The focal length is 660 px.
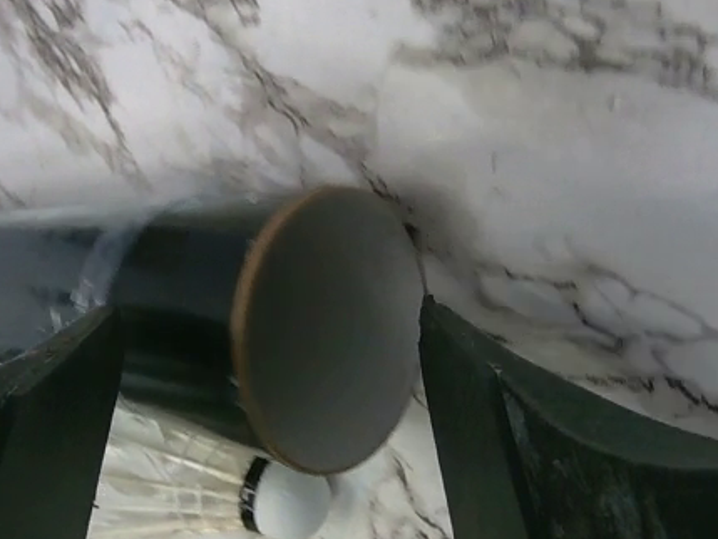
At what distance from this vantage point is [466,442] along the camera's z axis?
0.110 metres

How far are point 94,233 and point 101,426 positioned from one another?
0.067 m

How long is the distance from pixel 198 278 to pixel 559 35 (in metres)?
0.092

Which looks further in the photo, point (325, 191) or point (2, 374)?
point (325, 191)

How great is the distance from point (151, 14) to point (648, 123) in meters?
0.163

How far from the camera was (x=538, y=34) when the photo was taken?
142 mm

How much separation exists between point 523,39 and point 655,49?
0.027 meters

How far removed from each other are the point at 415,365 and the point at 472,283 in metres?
0.025

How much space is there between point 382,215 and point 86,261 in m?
0.079

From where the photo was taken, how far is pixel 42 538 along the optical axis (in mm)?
97

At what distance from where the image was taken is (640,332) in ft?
0.486

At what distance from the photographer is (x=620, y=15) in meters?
0.131

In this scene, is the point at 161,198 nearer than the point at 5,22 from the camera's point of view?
Yes

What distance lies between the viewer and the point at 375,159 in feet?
0.580

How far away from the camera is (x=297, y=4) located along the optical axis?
178 millimetres

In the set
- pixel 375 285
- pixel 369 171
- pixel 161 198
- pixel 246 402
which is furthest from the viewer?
pixel 161 198

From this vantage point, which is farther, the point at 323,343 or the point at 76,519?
the point at 323,343

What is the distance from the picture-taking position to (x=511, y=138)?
0.499ft

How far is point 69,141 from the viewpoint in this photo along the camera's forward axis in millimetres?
273

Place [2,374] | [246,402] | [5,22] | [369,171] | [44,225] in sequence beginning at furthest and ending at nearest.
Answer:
[5,22] → [44,225] → [369,171] → [246,402] → [2,374]

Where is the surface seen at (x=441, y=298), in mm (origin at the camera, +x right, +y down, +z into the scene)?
(21, 8, 177)

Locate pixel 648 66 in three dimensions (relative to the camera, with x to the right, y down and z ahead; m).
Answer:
(0.056, -0.040, 0.131)

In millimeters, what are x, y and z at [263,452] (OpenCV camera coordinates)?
(-20, 39, 140)
